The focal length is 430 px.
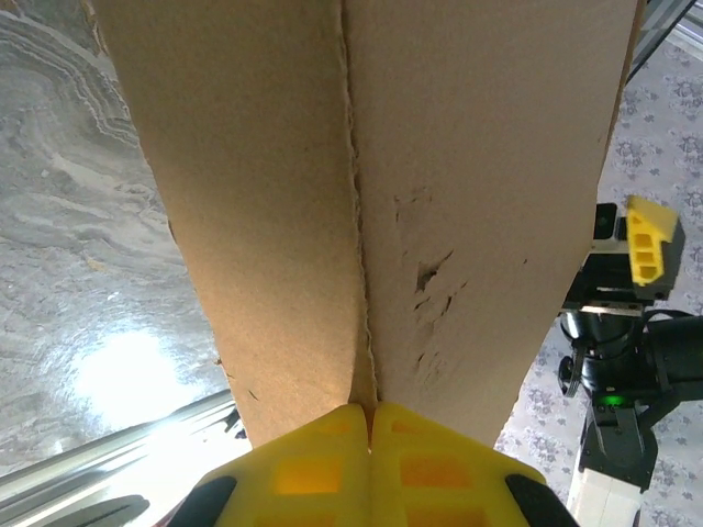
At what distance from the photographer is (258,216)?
0.286 feet

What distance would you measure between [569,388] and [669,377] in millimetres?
80

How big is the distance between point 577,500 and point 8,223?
1.632 feet

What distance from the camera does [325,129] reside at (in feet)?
0.22

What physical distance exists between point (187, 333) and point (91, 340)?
0.07 metres

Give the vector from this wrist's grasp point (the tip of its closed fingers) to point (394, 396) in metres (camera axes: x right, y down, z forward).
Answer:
(0.008, -0.003, 0.010)

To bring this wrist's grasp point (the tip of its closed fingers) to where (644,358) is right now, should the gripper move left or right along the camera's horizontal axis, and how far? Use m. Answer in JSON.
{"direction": "right", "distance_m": 0.246}

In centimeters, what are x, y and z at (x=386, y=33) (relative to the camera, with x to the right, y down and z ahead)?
(0.4, -3.5, 6.6)

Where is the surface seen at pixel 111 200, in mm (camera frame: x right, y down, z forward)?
(-98, -25, 171)

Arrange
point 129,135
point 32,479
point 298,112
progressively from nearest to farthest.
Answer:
point 298,112 < point 129,135 < point 32,479

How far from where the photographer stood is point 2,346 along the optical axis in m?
0.19

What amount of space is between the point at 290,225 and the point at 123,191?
0.403 ft

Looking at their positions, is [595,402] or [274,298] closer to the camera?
[274,298]

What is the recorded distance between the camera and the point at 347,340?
0.09 m

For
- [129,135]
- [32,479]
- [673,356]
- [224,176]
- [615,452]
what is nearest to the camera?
[224,176]

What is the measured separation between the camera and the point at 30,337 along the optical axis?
0.19 m

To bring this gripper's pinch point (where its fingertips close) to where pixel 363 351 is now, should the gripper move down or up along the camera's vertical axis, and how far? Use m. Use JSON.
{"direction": "up", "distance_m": 0.017}

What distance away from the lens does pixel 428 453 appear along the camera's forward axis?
70mm

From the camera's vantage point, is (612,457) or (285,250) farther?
(612,457)

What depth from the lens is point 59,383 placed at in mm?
235

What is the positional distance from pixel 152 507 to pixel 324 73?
1.992ft

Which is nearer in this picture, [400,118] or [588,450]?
[400,118]

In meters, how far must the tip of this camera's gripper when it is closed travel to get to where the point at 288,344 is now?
0.03

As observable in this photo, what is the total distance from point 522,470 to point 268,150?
0.07 m

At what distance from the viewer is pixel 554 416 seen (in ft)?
2.41

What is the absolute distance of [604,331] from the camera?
36.3 centimetres

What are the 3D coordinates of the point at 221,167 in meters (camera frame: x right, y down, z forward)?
(-0.027, -0.020, 0.087)
